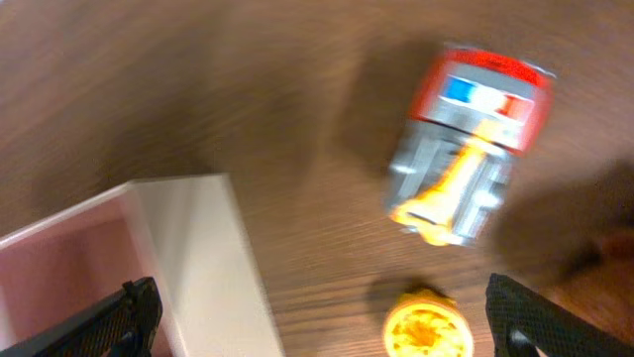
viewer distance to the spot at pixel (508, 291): 0.082 m
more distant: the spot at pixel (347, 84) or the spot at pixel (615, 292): the spot at pixel (347, 84)
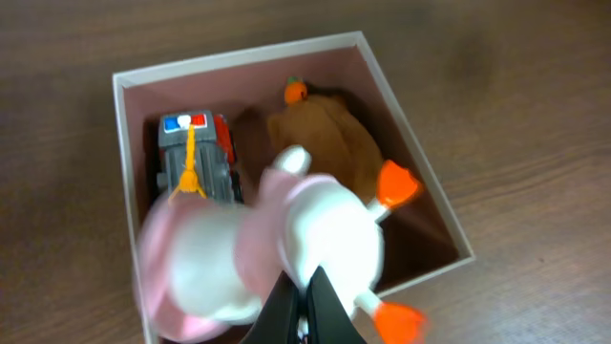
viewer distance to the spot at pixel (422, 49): 0.383 m
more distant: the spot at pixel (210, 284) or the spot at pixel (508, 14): the spot at pixel (508, 14)
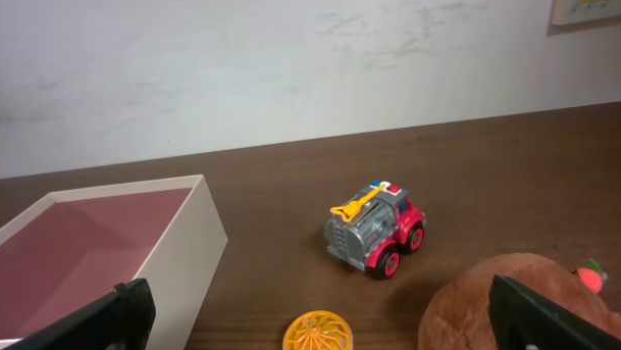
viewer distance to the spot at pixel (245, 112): 0.619 m
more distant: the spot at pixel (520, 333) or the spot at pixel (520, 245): the spot at pixel (520, 245)
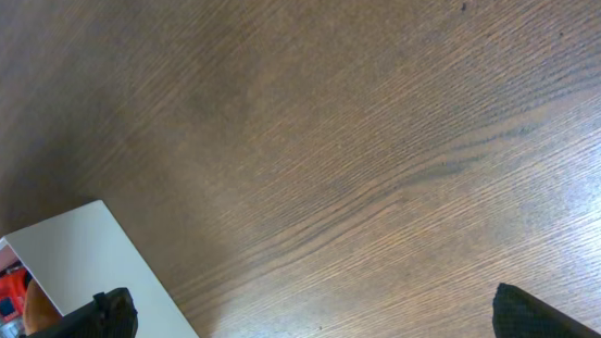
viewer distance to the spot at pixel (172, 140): 0.317 m
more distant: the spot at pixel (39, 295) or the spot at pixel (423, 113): the spot at pixel (39, 295)
